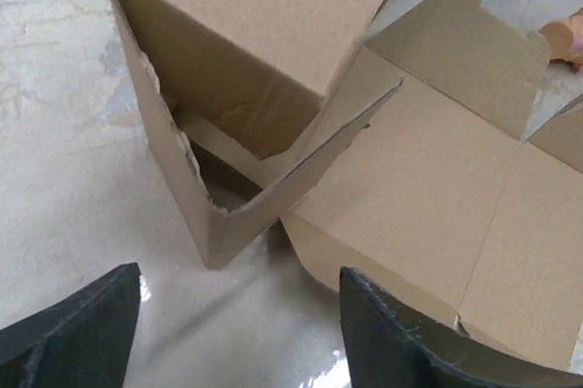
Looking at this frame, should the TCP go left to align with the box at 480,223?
No
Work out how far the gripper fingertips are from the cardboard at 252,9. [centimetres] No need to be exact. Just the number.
8
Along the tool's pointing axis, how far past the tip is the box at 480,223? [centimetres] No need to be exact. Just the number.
6
